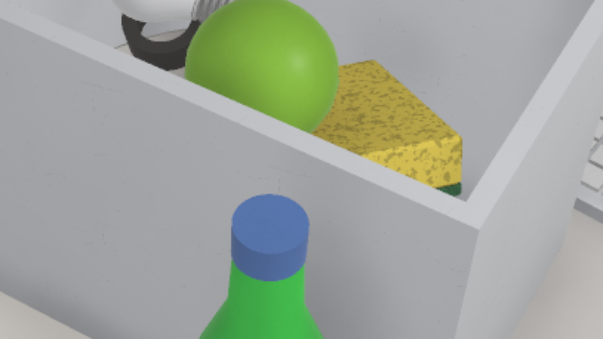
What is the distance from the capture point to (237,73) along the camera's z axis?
0.652 m

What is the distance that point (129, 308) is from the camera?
29.41 inches

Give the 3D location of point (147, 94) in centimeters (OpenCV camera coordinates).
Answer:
(-6.7, -3.3, 61.9)

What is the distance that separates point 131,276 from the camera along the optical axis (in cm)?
72.5

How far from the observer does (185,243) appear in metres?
0.680

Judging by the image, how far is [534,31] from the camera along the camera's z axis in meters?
0.742

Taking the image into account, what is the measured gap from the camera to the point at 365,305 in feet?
2.102

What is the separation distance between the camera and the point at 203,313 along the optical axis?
28.08 inches

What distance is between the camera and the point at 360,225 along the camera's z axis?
0.605 m

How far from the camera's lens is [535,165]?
63.4 centimetres
